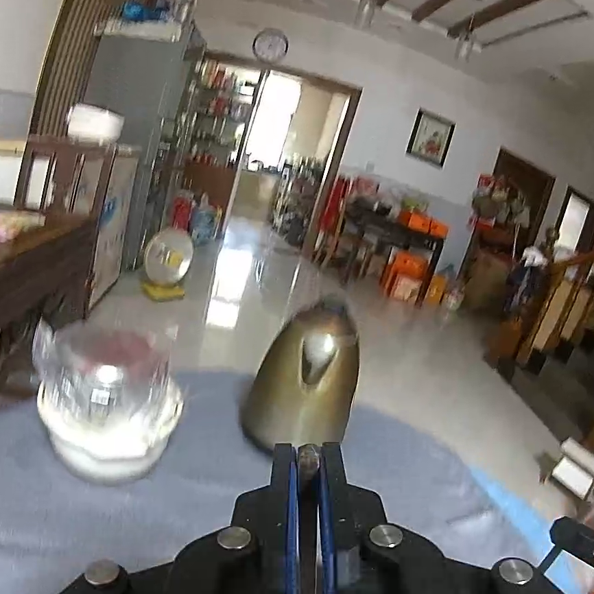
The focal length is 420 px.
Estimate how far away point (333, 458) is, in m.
0.114
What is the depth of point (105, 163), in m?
1.280
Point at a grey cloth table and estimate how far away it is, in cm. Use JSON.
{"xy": [60, 534], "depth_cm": 35.8}
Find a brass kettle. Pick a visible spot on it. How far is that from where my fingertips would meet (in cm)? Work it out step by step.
Where the fingertips would meet: at (298, 456), depth ≈ 13.1 cm
Brass kettle: at (307, 383), depth ≈ 54.0 cm
Ahead = object depth - fingertip depth = 54.0 - 13.1 = 40.9 cm
Right of the fingertips ≈ 1.1 cm
Down from the fingertips ≈ 1.3 cm
Total distance = sqrt(ahead^2 + right^2 + down^2) = sqrt(40.9^2 + 1.1^2 + 1.3^2) = 40.9 cm
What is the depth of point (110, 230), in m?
2.070
